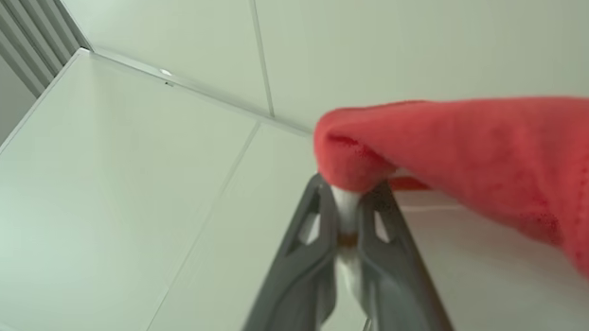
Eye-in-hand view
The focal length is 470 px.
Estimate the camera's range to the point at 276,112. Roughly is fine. 1.6 m
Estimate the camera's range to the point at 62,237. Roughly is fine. 1.5 m
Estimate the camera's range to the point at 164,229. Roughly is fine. 1.5 m
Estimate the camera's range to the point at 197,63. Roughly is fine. 1.5 m
